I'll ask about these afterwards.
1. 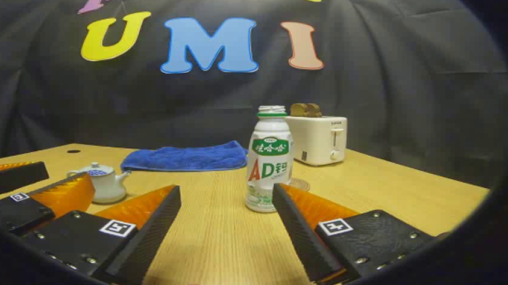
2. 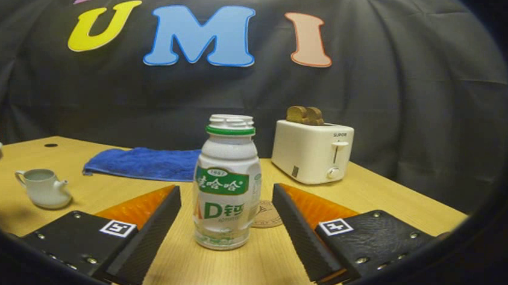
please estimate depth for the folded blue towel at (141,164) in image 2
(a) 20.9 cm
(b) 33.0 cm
b
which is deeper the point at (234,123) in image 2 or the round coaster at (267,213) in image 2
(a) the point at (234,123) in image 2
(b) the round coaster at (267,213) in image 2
b
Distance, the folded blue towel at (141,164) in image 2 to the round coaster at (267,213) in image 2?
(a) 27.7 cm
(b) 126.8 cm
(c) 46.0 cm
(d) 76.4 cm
a
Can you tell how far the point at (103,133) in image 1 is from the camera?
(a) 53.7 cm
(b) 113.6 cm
a
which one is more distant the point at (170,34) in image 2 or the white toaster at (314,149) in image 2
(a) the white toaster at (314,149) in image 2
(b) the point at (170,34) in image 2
b
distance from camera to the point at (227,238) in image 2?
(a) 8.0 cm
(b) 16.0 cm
b
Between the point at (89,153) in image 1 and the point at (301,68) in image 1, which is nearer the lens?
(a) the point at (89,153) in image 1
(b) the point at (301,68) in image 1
a
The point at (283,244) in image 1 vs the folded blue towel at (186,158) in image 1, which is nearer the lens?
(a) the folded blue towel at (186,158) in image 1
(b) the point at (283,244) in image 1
b
